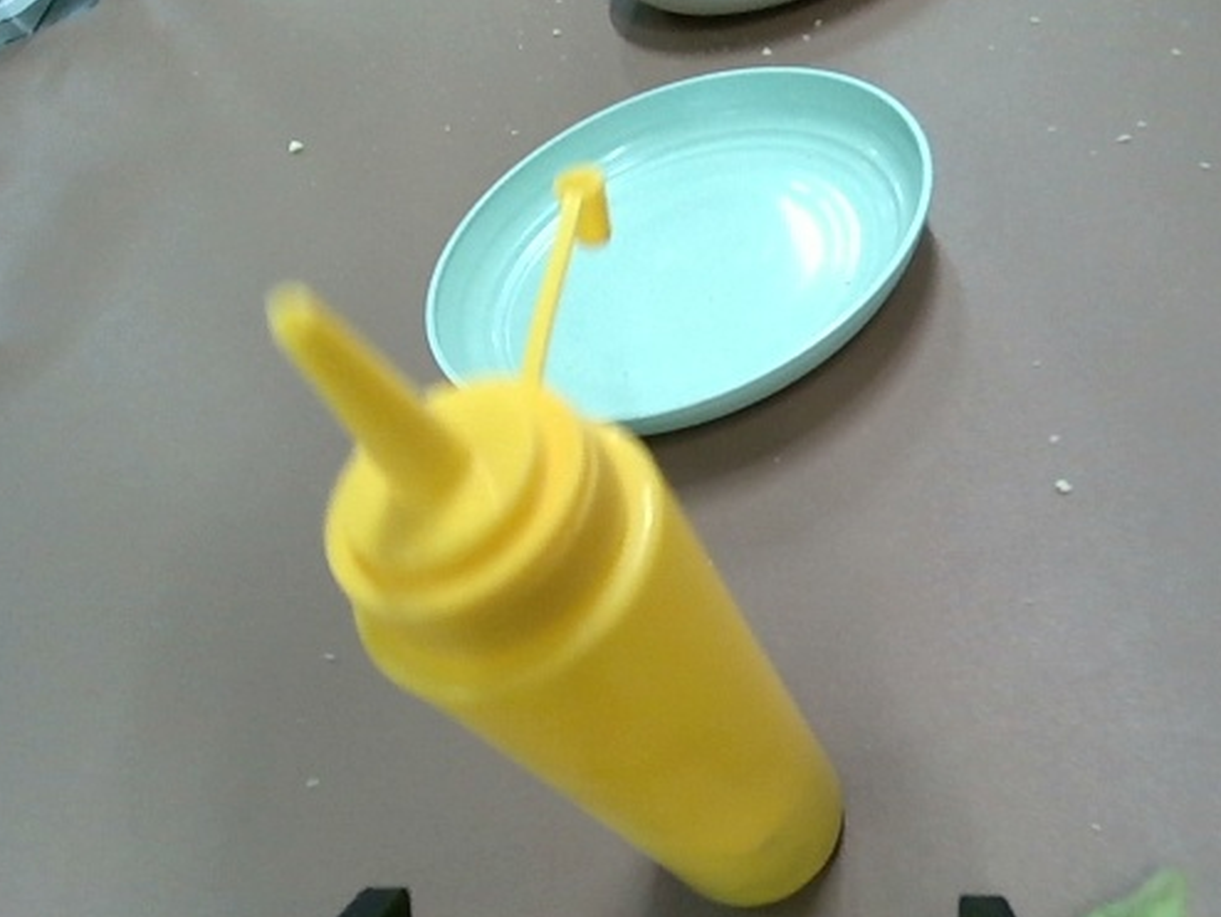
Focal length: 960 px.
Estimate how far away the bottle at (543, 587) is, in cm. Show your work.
True size ~ 4.8 cm
Edge pixels: (372, 655), (692, 529)
Size in the image = sqrt((692 - 372)**2 + (655 - 529)**2) = 344 px
Distance = focal length * true size / size in the image = 960 * 4.8 / 344 = 13.4 cm
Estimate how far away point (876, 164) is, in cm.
36.9
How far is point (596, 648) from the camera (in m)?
0.130
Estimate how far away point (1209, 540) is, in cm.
25.5
